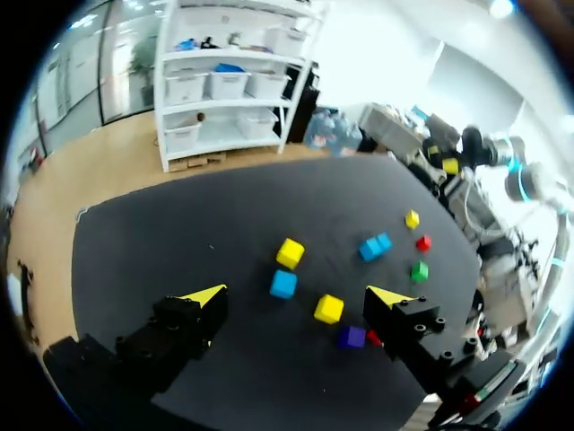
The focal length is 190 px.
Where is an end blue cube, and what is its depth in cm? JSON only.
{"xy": [283, 283], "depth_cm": 25.6}
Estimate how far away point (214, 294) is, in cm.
8.7
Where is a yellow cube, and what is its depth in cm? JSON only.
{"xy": [329, 307], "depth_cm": 25.0}
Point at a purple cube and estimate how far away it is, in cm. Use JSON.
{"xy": [352, 337], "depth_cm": 22.6}
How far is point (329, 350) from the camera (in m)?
0.23
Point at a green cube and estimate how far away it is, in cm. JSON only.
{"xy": [419, 274], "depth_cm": 34.3}
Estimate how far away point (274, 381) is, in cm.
18.6
